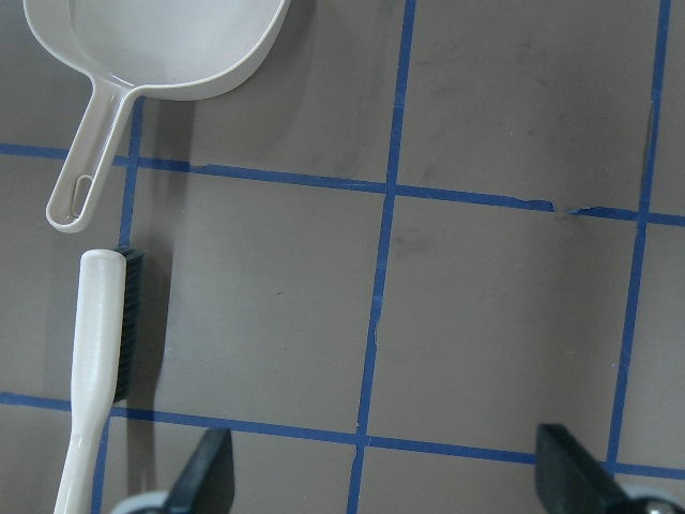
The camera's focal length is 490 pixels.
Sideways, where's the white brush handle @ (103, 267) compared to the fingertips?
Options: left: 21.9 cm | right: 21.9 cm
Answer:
left: 21.9 cm
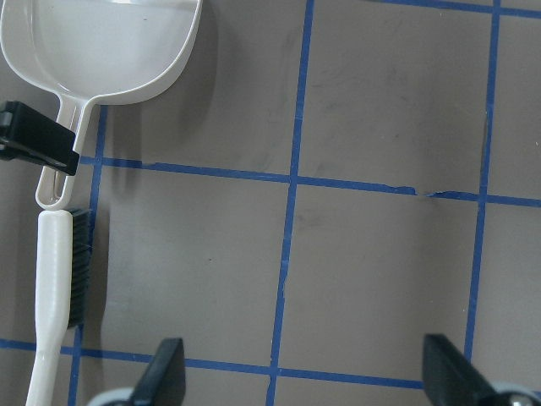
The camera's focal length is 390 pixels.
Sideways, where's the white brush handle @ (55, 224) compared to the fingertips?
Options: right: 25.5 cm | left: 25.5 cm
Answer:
left: 25.5 cm
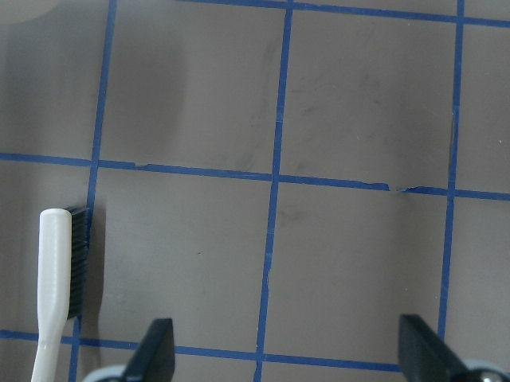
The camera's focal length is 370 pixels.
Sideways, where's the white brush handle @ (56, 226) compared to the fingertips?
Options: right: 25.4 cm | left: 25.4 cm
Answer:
left: 25.4 cm
